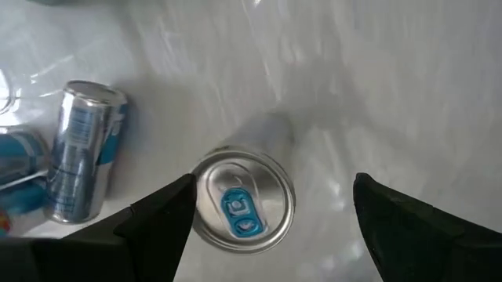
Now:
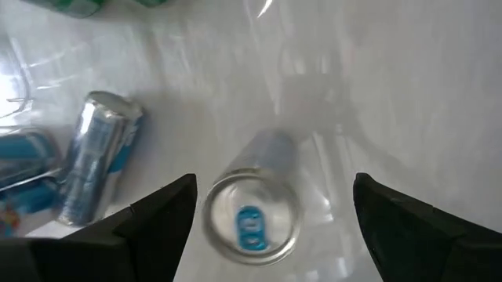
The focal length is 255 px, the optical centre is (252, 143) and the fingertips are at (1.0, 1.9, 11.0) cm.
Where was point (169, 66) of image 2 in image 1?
[152, 50]
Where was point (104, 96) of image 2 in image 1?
[84, 85]
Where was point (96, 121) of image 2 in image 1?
[76, 111]
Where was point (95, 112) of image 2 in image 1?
[74, 101]
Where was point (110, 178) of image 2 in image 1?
[100, 172]
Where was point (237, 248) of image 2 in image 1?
[226, 235]
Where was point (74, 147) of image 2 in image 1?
[58, 141]
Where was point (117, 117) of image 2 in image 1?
[99, 105]
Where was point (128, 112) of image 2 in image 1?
[110, 99]
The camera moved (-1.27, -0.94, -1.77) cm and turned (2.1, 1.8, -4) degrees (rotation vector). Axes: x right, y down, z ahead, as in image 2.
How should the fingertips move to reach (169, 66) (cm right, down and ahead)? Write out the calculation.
Match in image 1: (152, 50)
Lens distortion: small
With the camera's turn undone = (152, 50) rotated by (-2.1, -1.8, 4) degrees = (150, 52)
Disparity in x = 150 - 169 = -19 px
Pixels from centre = 150 - 252 = -102 px
Depth = (focal length × move right - pixels from centre × move ahead) / disparity = (255 × (-1.27) - (-102) × (-1.77)) / (-19) = (-323.85 - 180.54) / (-19) = -504.39 / (-19) = 26.5 cm
Right of the camera = (x - centre x) × depth / focal length = (169 - 252) × 26.5 / 255 = -8.6 cm
Down from the camera = (y - centre y) × depth / focal length = (66 - 143) × 26.5 / 255 = -8.0 cm
From the fingertips = (right, down, depth) - fingertips = (-8.6, -8.0, 26.5) - (1.0, 1.9, 11.0) = (-9.6, -9.9, 15.5) cm
Between the fingers? no
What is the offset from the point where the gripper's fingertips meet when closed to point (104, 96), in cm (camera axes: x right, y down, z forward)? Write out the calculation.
Match in image 1: (84, 85)
Lens distortion: small
With the camera's turn undone = (84, 85) rotated by (-2.1, -1.8, 4) degrees = (78, 82)
Disparity in x = 78 - 104 = -26 px
Pixels from centre = 78 - 252 = -174 px
Depth = (focal length × move right - pixels from centre × move ahead) / disparity = (255 × (-1.27) - (-174) × (-1.77)) / (-26) = (-323.85 - 307.98) / (-26) = -631.83 / (-26) = 24.3 cm
Right of the camera ≈ -14.3 cm
Down from the camera ≈ -4.5 cm
From the fingertips = (right, down, depth) - fingertips = (-14.3, -4.5, 24.3) - (1.0, 1.9, 11.0) = (-15.3, -6.4, 13.3) cm
Between the fingers? no
